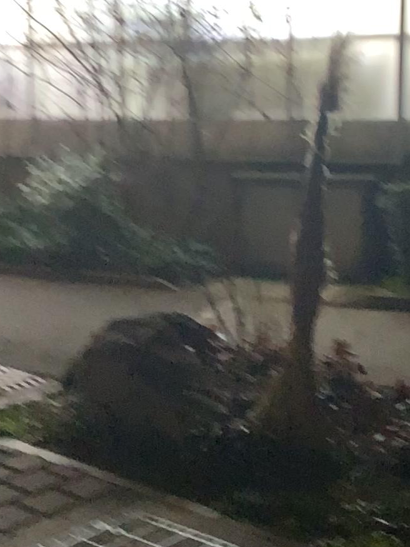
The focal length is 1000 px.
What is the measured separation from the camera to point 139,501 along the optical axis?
3851mm

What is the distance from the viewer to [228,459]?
4.18 m

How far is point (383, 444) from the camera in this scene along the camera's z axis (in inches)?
165

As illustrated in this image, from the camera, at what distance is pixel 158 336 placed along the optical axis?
4550 mm

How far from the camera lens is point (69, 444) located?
4317 millimetres

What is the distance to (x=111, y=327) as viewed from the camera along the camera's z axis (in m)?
4.68
